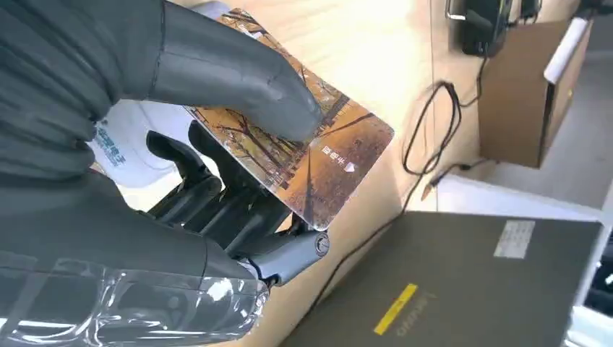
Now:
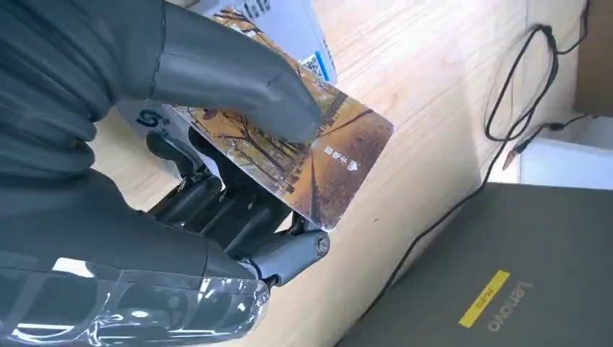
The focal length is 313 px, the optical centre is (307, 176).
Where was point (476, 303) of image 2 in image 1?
[389, 313]
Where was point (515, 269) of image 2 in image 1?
[425, 283]
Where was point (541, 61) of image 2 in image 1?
[446, 111]
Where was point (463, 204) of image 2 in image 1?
[385, 229]
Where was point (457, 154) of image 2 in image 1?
[378, 183]
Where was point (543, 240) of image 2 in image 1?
[444, 256]
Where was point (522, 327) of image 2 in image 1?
[423, 329]
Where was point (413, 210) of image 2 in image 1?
[340, 232]
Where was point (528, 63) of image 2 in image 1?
[436, 111]
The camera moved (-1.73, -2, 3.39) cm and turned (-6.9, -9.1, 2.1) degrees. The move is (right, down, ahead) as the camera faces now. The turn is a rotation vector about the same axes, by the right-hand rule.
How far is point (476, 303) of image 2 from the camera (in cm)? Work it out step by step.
Same point in image 1: (389, 313)
Lens distortion: small
Corrected for the turn = (389, 313) rotated by (6.9, 9.1, -2.1) degrees = (444, 272)
Shift in x = 444 - 476 = -32 px
Pixels from centre = 444 - 307 = 137 px
Depth = (focal length * move right - pixels from centre * move ahead) / shift = (313 * (-1.73) - 137 * 3.39) / (-32) = (-541.49 - 464.43) / (-32) = -1005.92 / (-32) = 31.4 cm
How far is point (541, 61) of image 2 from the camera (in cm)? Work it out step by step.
Same point in image 1: (446, 111)
Lens distortion: small
Corrected for the turn = (446, 111) rotated by (6.9, 9.1, -2.1) degrees = (514, 56)
Shift in x = 514 - 541 = -27 px
Pixels from centre = 514 - 307 = 207 px
Depth = (focal length * move right - pixels from centre * move ahead) / shift = (313 * (-1.73) - 207 * 3.39) / (-27) = (-541.49 - 701.73) / (-27) = -1243.22 / (-27) = 46.0 cm
